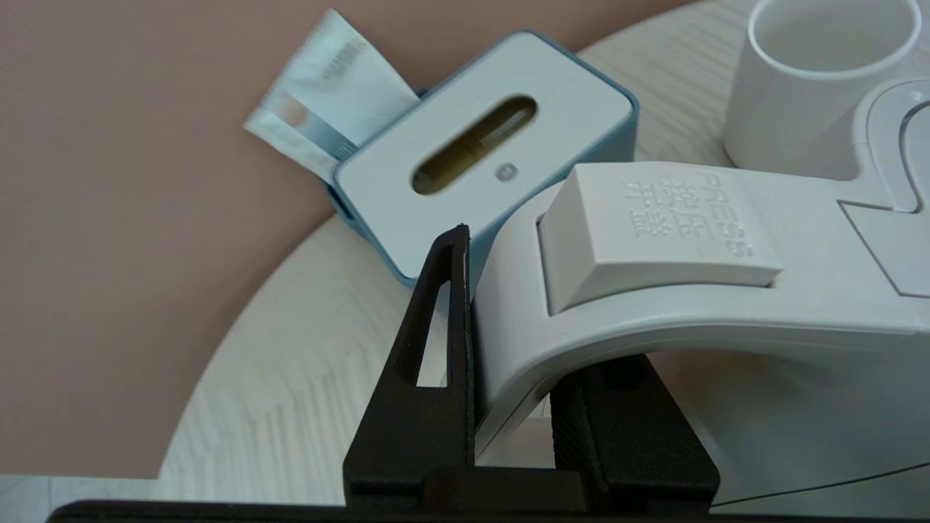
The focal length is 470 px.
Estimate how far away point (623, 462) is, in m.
0.074
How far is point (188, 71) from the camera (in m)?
0.295
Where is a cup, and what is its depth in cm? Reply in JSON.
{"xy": [828, 46], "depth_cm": 29.1}
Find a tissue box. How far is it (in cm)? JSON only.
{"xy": [421, 189], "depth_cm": 31.1}
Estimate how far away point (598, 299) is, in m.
0.076
